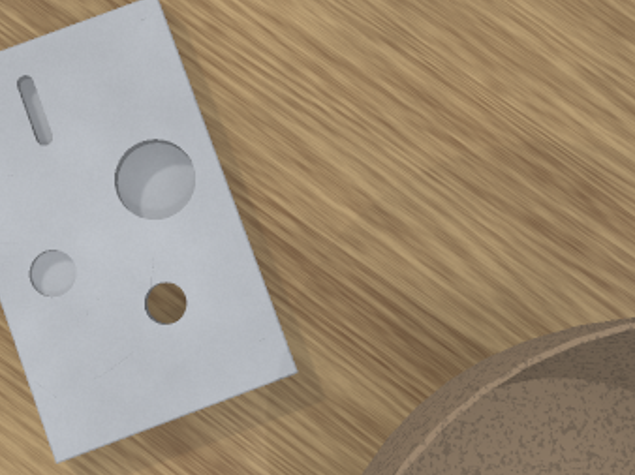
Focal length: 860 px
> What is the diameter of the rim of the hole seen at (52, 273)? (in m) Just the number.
0.014
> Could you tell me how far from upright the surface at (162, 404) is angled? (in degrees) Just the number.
90
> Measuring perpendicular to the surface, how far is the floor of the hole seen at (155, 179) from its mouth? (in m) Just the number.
0.007
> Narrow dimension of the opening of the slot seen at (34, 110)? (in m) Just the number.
0.005
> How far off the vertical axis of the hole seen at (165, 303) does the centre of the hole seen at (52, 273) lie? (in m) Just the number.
0.034
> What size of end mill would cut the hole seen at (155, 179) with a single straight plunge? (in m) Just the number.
0.024
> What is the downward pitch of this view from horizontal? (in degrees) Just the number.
84
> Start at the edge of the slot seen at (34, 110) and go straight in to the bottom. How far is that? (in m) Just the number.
0.004
